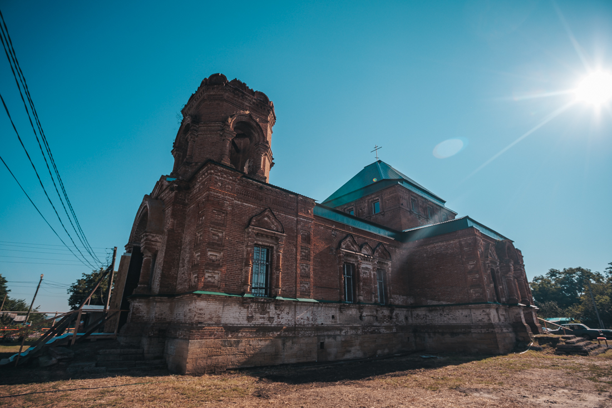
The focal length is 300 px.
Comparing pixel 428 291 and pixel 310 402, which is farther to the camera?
pixel 428 291

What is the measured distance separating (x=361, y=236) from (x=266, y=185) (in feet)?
21.8

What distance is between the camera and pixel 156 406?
6273 millimetres

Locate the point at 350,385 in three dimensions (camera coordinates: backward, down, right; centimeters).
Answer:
(-862, 514, 127)

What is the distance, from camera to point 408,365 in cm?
1212

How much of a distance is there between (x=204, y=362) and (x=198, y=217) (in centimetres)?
492

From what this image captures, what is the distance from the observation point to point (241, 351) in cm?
1031

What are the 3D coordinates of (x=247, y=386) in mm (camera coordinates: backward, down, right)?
(-8344, 4984, -1593)

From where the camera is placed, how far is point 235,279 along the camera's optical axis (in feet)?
36.5

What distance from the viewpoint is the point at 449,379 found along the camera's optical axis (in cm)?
952

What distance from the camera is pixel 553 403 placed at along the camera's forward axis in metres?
7.07

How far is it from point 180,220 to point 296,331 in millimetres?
6535

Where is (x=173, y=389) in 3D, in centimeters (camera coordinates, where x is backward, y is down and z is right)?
(-748, 456, -326)

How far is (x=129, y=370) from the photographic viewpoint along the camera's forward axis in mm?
9359

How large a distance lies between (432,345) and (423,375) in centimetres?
757

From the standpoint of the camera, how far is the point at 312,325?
12648mm

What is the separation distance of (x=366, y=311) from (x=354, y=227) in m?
4.41

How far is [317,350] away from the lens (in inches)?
493

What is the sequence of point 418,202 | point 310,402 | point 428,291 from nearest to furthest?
point 310,402 < point 428,291 < point 418,202

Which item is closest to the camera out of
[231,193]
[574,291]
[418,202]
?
[231,193]

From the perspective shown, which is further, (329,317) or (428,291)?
(428,291)

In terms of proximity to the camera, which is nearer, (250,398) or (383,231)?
(250,398)

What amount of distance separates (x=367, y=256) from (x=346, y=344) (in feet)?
15.8
